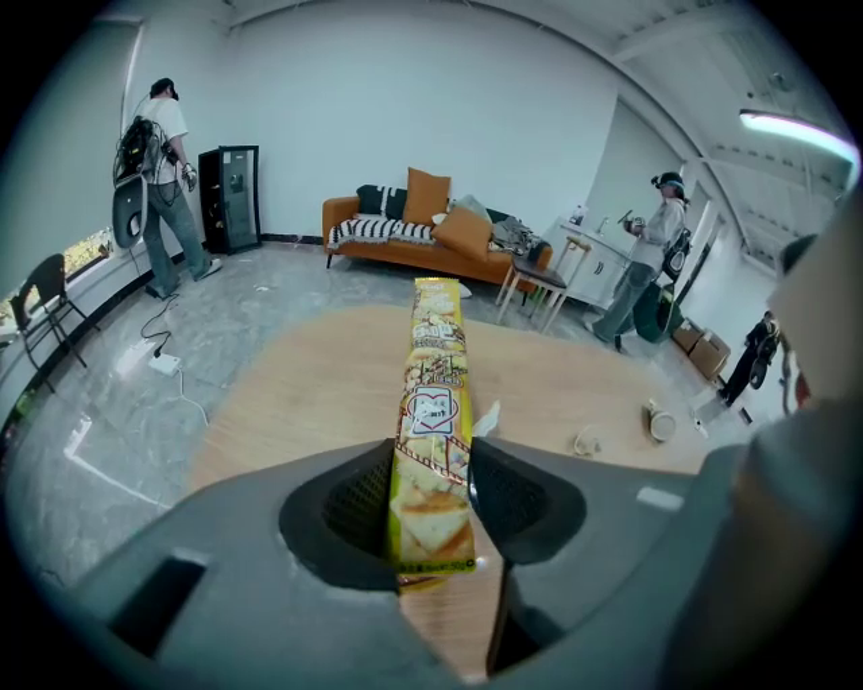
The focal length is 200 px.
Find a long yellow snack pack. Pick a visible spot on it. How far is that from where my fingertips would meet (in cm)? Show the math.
Where the fingertips would meet: at (443, 429), depth ≈ 11.0 cm
Long yellow snack pack: at (436, 456), depth ≈ 7.8 cm
Forward = object depth − fingertip depth = 7.8 − 11.0 = -3.2 cm
Right of the fingertips ≈ -0.5 cm
Down from the fingertips ≈ -0.3 cm
Total distance = √(forward² + right² + down²) = √((-3.2)² + (-0.5)² + (-0.3)²) = 3.3 cm
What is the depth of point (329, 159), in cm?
138.5
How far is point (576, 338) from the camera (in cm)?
143.3
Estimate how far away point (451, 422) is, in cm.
8.6
